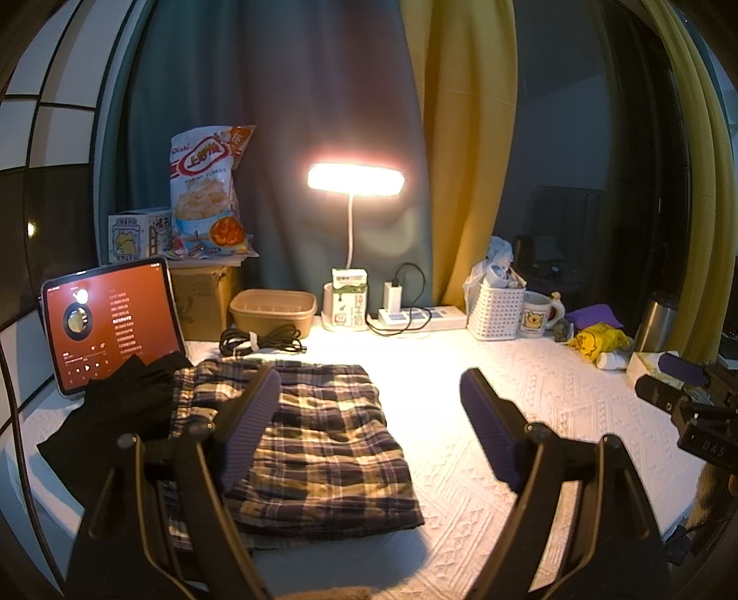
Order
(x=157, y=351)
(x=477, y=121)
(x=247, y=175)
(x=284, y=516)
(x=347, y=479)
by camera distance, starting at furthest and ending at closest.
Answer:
1. (x=247, y=175)
2. (x=477, y=121)
3. (x=157, y=351)
4. (x=347, y=479)
5. (x=284, y=516)

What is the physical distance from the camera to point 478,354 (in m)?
0.497

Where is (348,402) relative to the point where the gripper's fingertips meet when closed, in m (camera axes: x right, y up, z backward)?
(-0.024, -0.085, -0.181)

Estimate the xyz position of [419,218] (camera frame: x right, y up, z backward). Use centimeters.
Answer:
(9.3, 15.0, -51.0)

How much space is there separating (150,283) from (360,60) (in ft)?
1.724

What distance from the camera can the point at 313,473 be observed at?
205 mm

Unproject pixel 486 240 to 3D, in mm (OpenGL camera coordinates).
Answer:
(249, 123, -558)

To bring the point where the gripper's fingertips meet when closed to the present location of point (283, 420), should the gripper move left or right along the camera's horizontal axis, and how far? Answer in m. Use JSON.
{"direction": "left", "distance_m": 0.089}

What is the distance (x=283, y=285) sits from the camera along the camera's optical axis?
613mm

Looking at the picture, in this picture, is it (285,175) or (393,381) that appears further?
(285,175)

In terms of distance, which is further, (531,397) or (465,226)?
(465,226)

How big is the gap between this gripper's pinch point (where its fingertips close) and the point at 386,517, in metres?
0.148

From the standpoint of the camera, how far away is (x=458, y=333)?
22.85 inches

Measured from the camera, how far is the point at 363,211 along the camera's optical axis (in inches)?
20.00

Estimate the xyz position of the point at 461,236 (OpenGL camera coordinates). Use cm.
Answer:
(19.4, 13.3, -56.9)

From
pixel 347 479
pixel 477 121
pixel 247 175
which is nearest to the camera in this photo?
pixel 347 479

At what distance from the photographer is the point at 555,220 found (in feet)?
2.932

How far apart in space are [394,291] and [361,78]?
0.429m

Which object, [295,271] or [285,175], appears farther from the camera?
[295,271]

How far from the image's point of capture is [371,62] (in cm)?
37.4

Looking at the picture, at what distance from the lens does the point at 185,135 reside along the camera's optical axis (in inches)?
17.57

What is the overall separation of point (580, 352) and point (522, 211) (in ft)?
2.086

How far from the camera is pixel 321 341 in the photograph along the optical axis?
51.7 centimetres

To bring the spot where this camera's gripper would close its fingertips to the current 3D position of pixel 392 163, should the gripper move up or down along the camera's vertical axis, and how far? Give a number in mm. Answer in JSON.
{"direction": "up", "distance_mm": 272}

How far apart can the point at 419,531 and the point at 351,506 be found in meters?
0.080

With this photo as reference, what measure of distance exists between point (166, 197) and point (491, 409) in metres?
0.691

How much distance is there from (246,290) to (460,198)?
512 mm
